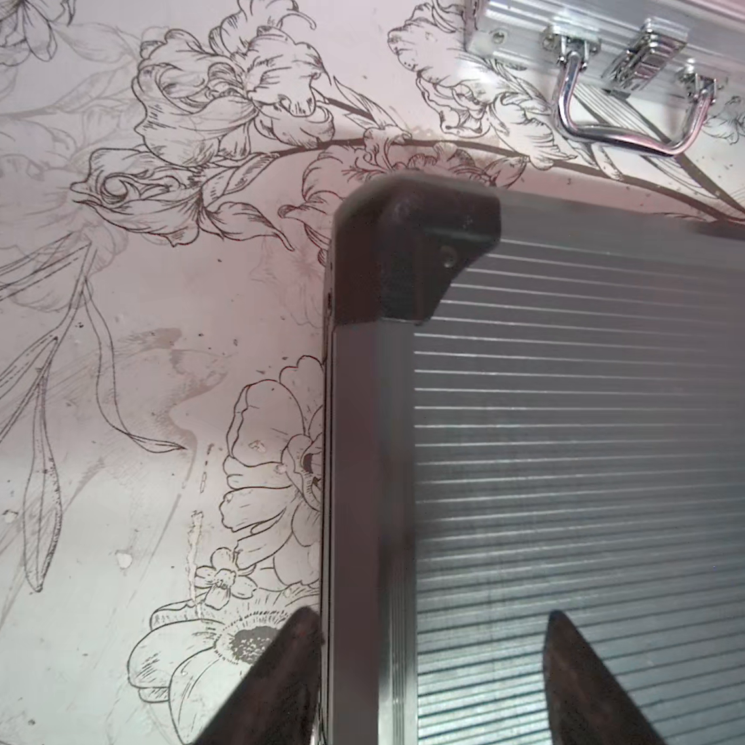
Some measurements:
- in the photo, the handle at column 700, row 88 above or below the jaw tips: Above
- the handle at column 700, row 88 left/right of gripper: Right
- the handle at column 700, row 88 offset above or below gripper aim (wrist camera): Up: 4.7 inches
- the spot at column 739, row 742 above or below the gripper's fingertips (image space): Below
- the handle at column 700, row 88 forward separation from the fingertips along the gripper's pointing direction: 10.3 inches
